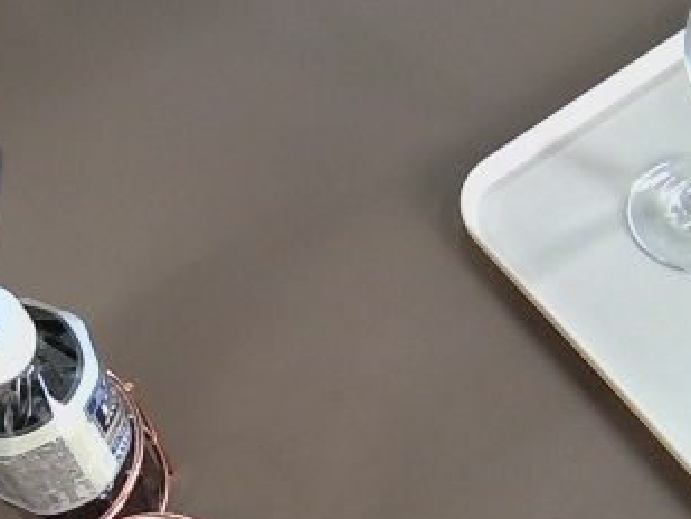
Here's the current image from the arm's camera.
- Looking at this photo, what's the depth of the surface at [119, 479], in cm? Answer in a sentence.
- The camera sees the surface at [119, 479] at a depth of 38.9 cm.
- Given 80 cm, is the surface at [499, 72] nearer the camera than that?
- yes
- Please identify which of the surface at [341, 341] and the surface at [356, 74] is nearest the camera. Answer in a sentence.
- In the depth comparison of the surface at [341, 341] and the surface at [356, 74], the closer one is the surface at [341, 341].
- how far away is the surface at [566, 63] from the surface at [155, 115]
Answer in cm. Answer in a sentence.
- Going straight from the surface at [155, 115] to the surface at [566, 63] covers 23.8 cm.
